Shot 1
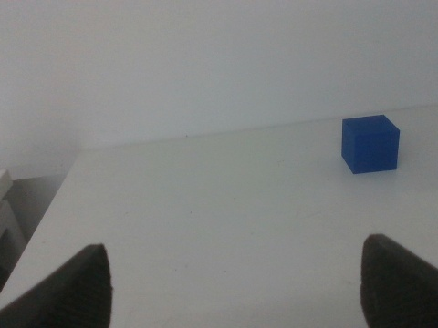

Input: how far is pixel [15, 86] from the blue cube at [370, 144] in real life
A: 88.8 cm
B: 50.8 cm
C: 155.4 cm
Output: B: 50.8 cm
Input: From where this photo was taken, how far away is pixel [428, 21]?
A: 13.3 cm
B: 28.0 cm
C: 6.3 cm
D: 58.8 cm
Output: D: 58.8 cm
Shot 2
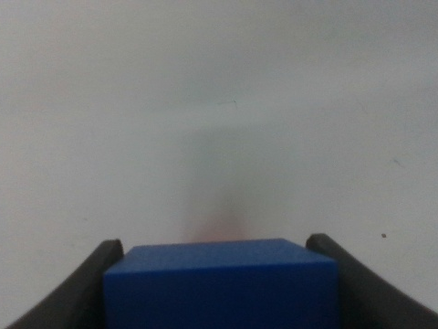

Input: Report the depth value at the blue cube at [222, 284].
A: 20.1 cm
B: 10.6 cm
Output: B: 10.6 cm
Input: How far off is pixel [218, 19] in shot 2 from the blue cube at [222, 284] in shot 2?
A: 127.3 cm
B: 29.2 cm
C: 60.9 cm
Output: B: 29.2 cm
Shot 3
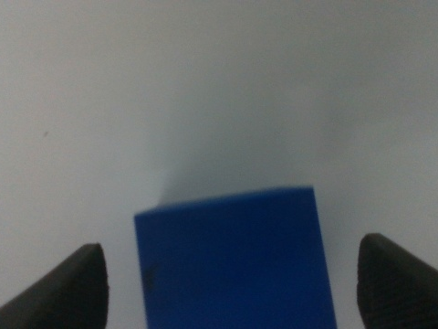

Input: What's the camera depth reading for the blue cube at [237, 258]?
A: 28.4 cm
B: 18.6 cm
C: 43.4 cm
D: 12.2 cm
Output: D: 12.2 cm
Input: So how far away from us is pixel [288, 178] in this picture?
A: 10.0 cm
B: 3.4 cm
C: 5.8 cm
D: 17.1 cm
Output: D: 17.1 cm
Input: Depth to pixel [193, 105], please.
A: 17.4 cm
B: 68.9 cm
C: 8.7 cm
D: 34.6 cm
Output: A: 17.4 cm
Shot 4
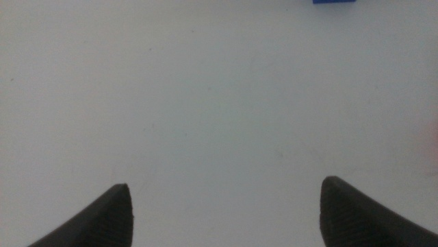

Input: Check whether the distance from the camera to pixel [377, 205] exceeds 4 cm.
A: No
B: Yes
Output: B: Yes
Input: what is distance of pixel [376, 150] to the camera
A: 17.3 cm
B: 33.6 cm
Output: B: 33.6 cm
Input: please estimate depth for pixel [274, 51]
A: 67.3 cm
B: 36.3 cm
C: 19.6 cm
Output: B: 36.3 cm
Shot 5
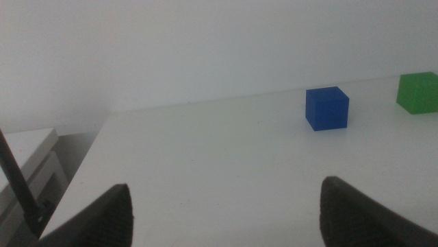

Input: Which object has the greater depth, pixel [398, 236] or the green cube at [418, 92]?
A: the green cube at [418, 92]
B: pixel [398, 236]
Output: A: the green cube at [418, 92]
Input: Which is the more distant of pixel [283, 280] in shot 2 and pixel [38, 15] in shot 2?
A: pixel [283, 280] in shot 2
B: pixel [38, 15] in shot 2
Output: B: pixel [38, 15] in shot 2
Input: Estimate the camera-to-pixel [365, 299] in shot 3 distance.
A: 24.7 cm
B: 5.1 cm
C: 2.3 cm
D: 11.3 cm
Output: D: 11.3 cm
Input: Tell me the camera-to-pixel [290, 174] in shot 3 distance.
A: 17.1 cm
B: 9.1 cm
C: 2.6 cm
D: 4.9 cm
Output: A: 17.1 cm
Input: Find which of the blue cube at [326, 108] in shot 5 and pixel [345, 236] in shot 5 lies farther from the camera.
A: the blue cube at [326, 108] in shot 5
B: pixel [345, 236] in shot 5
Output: A: the blue cube at [326, 108] in shot 5
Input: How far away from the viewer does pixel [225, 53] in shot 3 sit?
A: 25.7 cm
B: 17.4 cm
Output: B: 17.4 cm
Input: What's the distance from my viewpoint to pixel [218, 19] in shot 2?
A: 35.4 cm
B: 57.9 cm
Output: A: 35.4 cm
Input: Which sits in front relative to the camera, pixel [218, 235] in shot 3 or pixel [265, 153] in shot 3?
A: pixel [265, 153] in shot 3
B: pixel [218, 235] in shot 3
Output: B: pixel [218, 235] in shot 3
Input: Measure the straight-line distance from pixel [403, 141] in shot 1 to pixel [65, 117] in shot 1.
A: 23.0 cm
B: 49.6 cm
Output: B: 49.6 cm
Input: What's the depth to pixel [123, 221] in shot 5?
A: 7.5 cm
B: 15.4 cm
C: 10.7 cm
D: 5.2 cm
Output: C: 10.7 cm
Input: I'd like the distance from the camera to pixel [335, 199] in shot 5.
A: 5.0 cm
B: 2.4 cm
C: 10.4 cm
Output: C: 10.4 cm
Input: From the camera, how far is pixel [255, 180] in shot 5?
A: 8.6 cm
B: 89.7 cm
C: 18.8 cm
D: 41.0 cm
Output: D: 41.0 cm
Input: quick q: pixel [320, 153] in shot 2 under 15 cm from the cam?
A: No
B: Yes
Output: A: No
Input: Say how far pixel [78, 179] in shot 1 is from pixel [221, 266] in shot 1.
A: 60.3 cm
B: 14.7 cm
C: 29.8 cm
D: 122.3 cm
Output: C: 29.8 cm
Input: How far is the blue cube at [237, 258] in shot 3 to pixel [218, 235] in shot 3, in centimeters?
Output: 0.9 cm
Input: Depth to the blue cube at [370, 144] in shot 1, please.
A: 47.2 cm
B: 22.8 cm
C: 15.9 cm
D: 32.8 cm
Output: A: 47.2 cm
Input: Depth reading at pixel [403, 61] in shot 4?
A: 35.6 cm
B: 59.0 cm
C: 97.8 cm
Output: A: 35.6 cm
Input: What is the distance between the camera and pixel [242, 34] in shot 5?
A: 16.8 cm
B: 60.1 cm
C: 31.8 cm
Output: B: 60.1 cm
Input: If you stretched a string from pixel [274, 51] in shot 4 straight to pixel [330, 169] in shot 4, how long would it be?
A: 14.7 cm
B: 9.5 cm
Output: A: 14.7 cm
